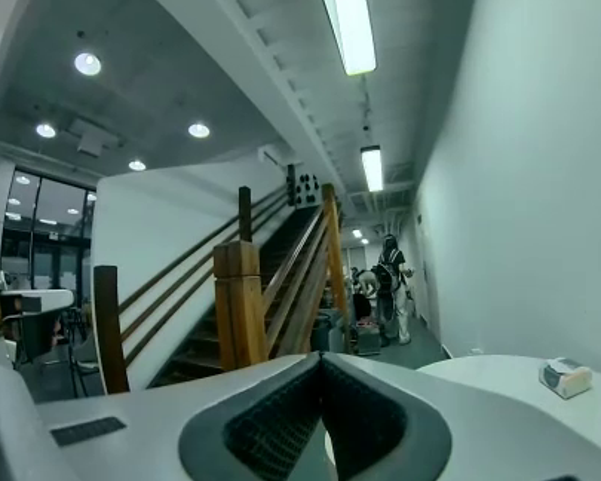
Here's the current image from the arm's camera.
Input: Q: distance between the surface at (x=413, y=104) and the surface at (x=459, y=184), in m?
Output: The distance is about 0.976 m.
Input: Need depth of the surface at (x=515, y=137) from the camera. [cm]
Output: Roughly 60.9 cm from the viewpoint.
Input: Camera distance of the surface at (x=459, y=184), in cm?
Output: 132.6 cm from the camera.
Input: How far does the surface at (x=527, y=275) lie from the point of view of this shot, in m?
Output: 0.649 m from the camera.
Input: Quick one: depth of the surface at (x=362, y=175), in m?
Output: Close to 3.266 m.
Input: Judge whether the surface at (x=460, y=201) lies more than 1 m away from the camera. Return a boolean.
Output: true
